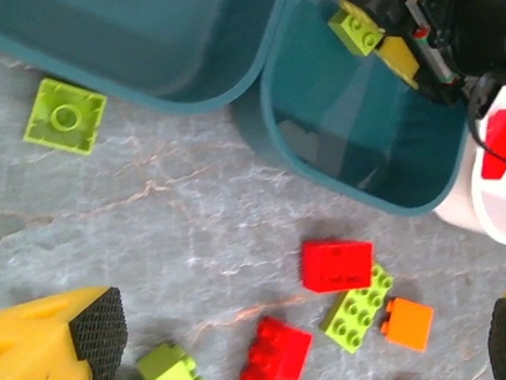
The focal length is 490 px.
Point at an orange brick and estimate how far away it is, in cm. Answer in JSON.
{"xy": [409, 323], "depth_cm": 36.8}
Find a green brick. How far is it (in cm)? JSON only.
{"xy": [166, 366], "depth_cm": 26.3}
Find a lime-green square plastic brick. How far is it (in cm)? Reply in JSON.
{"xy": [66, 110], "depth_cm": 25.1}
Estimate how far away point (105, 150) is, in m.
0.28
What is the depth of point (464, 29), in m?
0.26
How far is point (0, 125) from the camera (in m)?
0.25
